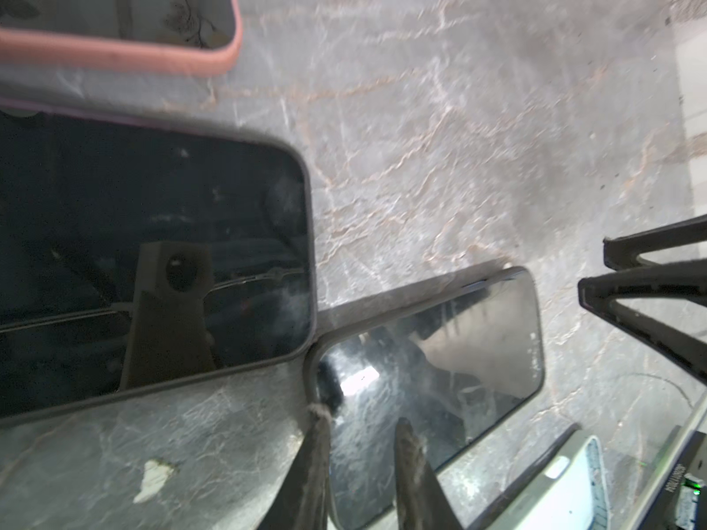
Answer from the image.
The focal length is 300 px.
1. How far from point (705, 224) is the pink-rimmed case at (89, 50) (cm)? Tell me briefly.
The distance is about 24.0 centimeters.
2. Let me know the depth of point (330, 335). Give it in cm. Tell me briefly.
11.6 centimeters.
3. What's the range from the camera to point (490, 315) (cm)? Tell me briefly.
It's about 15.7 centimeters away.
